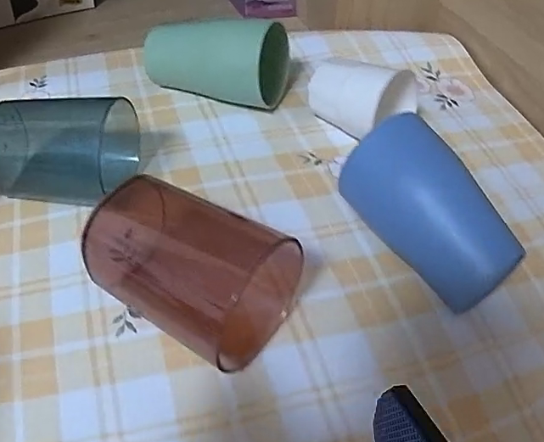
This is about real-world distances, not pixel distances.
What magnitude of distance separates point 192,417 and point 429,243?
0.514ft

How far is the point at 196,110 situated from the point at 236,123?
3.7cm

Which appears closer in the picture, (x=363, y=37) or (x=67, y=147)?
(x=67, y=147)

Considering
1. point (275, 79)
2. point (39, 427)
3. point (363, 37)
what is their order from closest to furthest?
point (39, 427) < point (275, 79) < point (363, 37)

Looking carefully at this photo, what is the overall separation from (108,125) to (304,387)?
0.183 m

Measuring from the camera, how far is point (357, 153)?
298 millimetres

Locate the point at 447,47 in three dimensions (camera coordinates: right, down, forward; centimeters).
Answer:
(19.1, -18.3, 51.4)

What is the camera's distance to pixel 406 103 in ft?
1.273

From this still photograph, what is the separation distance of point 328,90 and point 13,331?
273 mm

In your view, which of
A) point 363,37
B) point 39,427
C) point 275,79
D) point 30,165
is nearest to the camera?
point 39,427

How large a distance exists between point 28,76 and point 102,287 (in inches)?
11.05

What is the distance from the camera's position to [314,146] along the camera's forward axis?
0.392m

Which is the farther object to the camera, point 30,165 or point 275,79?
point 275,79

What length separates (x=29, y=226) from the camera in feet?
1.037

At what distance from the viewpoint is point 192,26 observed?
15.69 inches

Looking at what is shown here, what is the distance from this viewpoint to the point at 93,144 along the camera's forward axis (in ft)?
0.947

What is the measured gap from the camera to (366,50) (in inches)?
19.62

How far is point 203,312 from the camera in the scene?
0.220 m

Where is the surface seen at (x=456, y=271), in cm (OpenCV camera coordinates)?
(10.2, 2.6, 27.6)

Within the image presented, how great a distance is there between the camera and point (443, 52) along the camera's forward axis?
510 mm

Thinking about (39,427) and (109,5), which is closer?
(39,427)

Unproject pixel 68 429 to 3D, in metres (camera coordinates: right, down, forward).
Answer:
(-0.096, 0.101, 0.225)

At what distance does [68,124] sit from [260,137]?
5.95 inches
